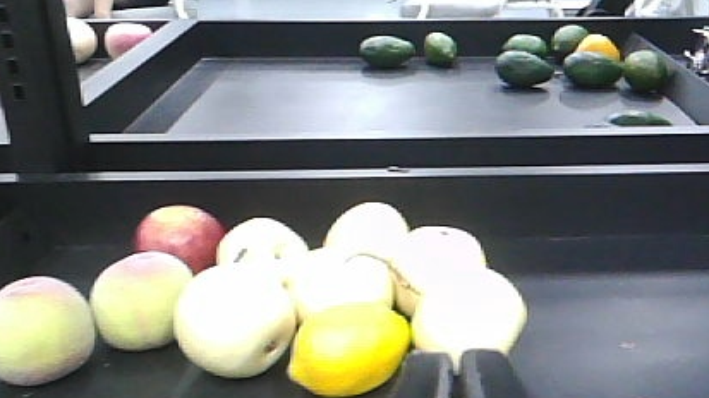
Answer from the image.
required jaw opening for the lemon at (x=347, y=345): 8 centimetres
